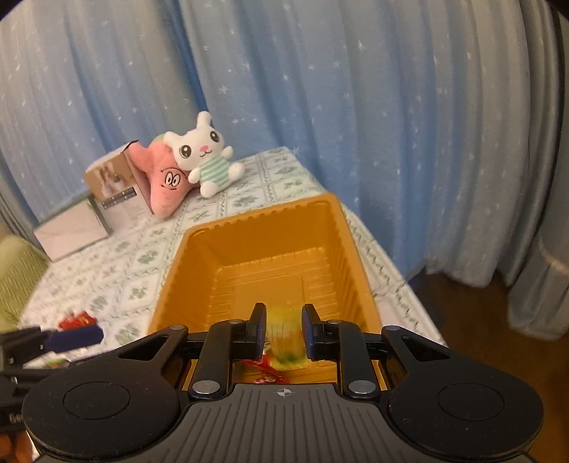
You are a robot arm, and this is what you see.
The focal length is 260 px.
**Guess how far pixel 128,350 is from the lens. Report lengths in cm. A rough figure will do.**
7 centimeters

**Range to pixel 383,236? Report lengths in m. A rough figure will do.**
0.95 meters

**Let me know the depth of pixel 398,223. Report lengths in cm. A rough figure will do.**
89 centimeters

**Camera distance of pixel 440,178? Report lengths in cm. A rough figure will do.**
83 centimeters

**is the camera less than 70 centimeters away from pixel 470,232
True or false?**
false

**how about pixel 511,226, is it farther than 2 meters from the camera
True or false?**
false

